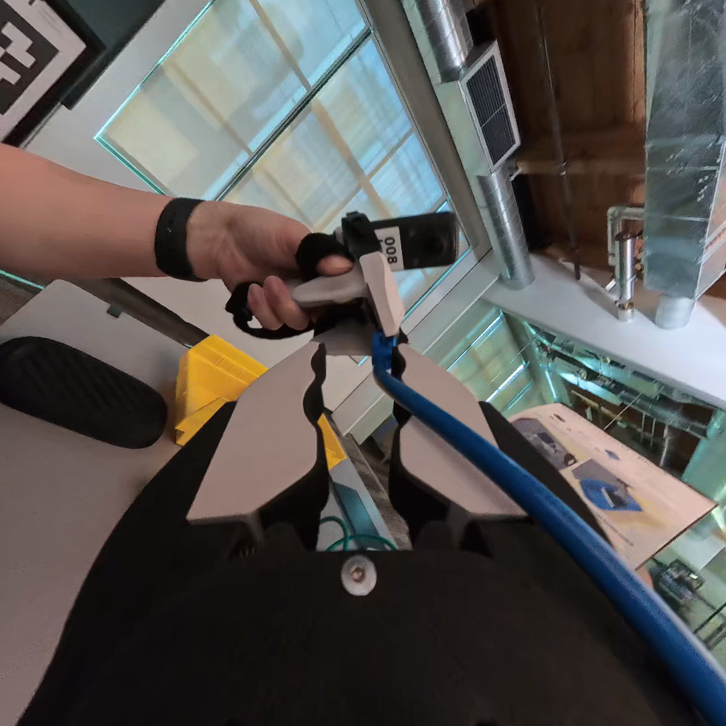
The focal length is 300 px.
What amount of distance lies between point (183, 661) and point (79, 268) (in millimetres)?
314

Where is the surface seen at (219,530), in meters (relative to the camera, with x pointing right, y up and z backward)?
(-0.028, -0.033, -0.061)

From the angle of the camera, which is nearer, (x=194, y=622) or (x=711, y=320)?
(x=194, y=622)

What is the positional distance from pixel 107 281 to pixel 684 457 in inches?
277.86

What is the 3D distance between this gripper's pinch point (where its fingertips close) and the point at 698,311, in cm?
353.3

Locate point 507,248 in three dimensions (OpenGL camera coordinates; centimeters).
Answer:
(147.0, 116.1, -310.3)

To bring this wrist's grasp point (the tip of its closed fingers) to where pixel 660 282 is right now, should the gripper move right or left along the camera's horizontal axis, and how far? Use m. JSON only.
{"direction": "right", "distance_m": 2.106}

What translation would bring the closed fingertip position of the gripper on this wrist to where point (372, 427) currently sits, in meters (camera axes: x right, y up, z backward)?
(0.129, -0.858, -3.874)

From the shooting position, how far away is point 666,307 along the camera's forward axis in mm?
2323

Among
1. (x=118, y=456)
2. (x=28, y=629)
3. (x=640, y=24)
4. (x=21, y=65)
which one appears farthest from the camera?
(x=640, y=24)

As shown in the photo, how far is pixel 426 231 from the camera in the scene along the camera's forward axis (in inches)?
10.04

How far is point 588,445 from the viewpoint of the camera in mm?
575

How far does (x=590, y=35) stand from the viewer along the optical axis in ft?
6.485

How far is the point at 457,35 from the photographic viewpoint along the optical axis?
192.9 cm

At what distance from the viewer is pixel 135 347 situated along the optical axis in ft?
1.781

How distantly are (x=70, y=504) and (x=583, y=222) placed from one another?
4182 millimetres

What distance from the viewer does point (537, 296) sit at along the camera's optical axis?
3324 mm

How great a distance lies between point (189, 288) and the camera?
258.4cm

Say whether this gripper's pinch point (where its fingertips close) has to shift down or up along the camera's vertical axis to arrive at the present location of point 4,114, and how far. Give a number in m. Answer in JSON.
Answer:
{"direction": "up", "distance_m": 0.431}

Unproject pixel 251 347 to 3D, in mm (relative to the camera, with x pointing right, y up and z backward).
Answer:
(-1131, 159, -3083)

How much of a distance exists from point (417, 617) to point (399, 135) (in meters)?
3.561

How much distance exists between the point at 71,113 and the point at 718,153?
137.04 inches

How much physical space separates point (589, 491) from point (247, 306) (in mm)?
592

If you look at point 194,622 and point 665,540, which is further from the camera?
point 665,540

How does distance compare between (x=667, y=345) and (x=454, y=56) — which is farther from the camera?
(x=667, y=345)

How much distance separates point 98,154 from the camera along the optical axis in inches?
78.26

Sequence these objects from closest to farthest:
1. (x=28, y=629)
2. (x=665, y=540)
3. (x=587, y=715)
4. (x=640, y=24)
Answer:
(x=587, y=715)
(x=28, y=629)
(x=665, y=540)
(x=640, y=24)
